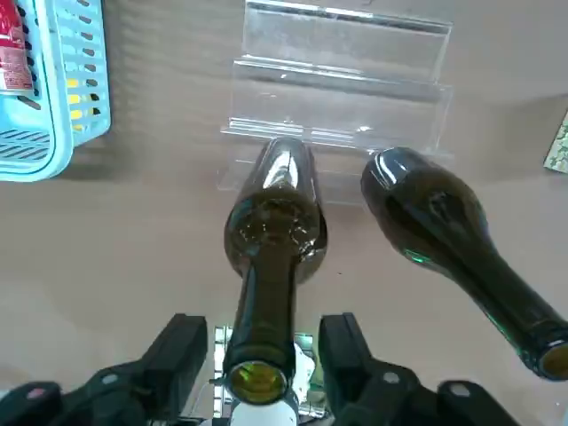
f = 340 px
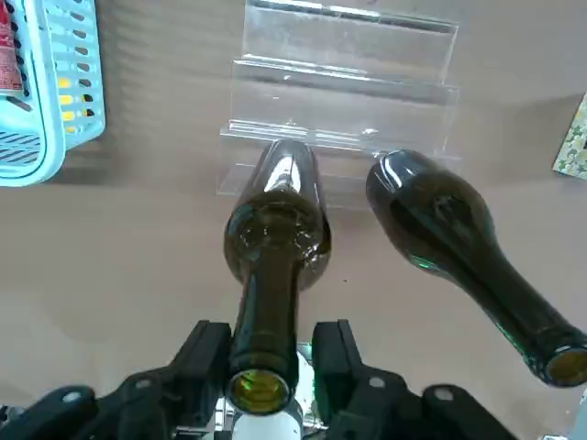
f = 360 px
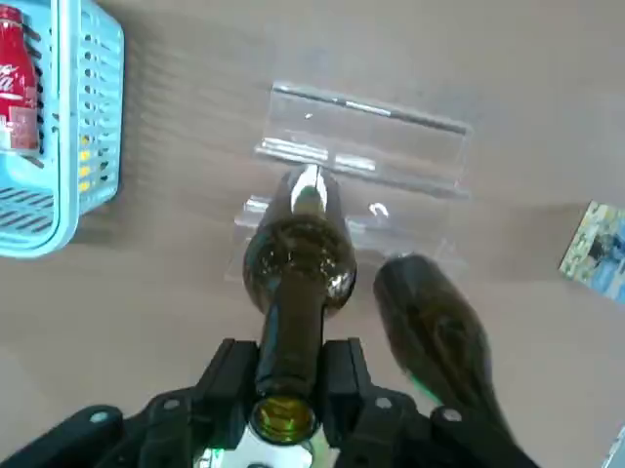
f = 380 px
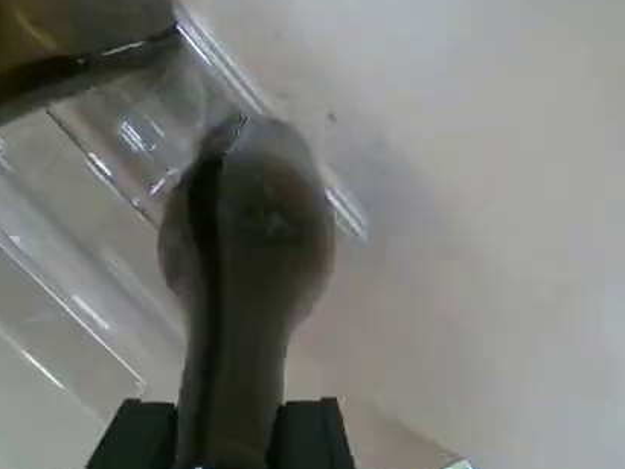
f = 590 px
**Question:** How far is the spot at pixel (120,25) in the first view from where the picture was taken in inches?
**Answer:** 19.7

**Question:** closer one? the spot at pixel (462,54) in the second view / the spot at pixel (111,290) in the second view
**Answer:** spot at pixel (462,54) in the second view

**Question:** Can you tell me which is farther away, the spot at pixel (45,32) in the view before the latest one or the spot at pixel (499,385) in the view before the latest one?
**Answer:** spot at pixel (499,385) in the view before the latest one

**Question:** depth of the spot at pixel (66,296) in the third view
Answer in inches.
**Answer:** 24.5

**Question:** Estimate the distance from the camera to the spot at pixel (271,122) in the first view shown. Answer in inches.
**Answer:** 21.5

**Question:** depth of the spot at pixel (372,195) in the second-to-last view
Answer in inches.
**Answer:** 22.7

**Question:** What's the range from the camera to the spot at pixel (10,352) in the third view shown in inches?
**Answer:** 25.8

